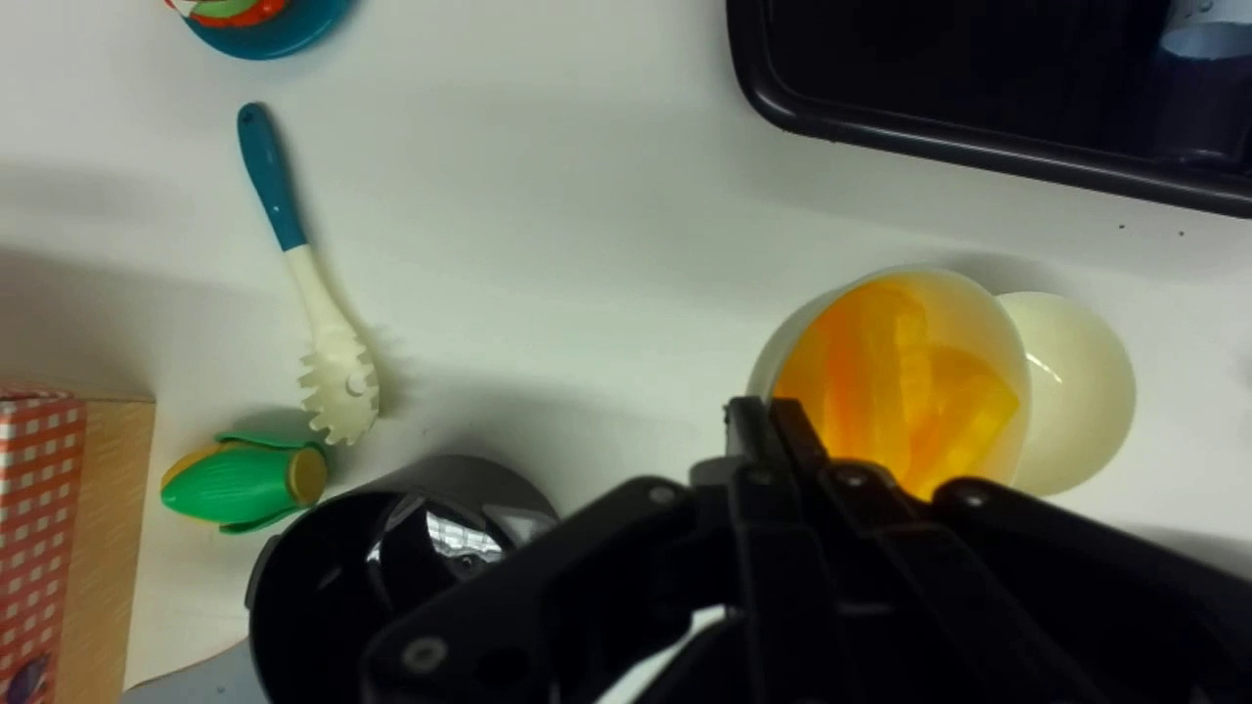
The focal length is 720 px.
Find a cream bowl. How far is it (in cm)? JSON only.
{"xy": [1081, 391], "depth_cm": 28.7}
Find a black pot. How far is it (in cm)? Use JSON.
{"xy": [333, 596], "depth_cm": 30.9}
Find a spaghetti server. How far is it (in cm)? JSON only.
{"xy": [337, 377], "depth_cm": 33.4}
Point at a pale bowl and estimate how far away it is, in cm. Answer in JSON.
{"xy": [963, 303], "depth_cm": 19.8}
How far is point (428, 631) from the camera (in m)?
0.090
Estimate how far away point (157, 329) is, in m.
0.356
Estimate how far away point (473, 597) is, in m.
0.096
